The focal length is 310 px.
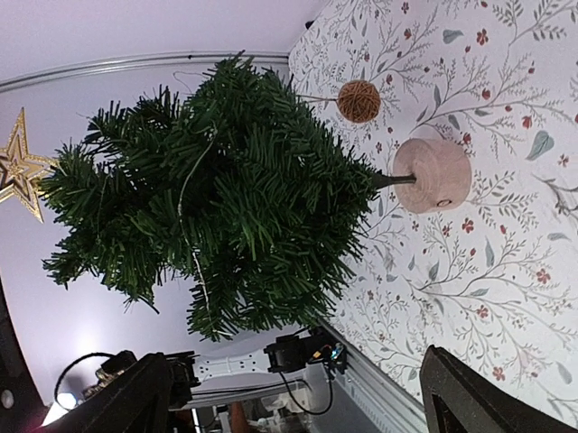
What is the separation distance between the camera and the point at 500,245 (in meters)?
0.25

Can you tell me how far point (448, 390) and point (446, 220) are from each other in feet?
0.95

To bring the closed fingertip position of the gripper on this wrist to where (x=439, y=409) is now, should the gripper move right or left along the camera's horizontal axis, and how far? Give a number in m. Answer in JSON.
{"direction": "right", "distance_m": 0.049}

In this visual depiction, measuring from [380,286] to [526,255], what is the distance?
276mm

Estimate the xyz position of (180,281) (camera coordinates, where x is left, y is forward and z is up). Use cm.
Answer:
(30.6, 80.4, -18.6)

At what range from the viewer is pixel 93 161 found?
0.20m

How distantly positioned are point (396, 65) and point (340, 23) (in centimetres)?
20.3

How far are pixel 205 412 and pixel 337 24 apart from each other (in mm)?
1202

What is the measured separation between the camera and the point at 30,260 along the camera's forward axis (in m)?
0.66

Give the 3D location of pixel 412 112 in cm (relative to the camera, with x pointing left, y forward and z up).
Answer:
(-15.7, 36.2, 13.2)

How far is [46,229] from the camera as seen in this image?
675mm

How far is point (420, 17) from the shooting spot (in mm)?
308

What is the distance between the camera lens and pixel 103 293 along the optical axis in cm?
73.6

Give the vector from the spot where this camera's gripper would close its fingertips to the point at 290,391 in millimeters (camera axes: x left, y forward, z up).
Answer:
(2, 749, -493)

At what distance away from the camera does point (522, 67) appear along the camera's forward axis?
0.652ft

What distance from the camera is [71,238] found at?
0.19 meters

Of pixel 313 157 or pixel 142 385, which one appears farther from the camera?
pixel 313 157

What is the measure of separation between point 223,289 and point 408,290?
0.29 metres

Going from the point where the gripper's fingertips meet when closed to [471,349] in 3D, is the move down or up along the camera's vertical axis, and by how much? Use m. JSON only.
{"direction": "down", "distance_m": 0.102}

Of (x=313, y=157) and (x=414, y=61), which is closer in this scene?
(x=313, y=157)

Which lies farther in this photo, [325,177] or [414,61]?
[414,61]

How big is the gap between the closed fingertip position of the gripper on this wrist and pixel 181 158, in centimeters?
11.4

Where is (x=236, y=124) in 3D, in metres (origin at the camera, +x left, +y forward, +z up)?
(0.034, 0.184, 0.056)

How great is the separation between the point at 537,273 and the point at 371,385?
1.368ft

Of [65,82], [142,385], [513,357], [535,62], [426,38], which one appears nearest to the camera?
[142,385]

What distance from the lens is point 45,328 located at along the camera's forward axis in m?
0.68

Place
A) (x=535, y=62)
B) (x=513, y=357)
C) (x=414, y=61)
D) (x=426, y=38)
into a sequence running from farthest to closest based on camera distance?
(x=414, y=61) → (x=426, y=38) → (x=513, y=357) → (x=535, y=62)
